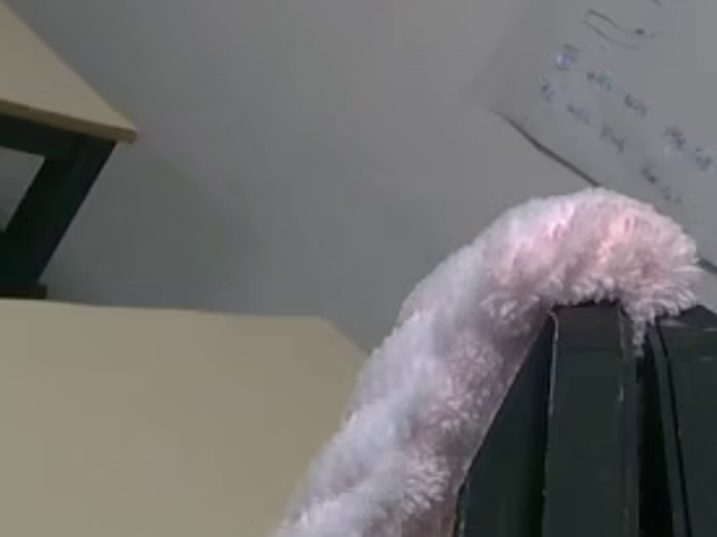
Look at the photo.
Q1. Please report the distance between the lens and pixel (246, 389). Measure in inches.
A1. 37.9 inches

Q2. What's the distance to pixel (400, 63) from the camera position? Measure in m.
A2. 1.637 metres

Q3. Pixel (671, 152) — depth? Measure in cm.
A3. 133.9 centimetres

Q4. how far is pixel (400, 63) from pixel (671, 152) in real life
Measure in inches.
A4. 19.4 inches

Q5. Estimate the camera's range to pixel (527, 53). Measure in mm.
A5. 1482 millimetres

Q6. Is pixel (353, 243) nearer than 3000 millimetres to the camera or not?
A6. yes

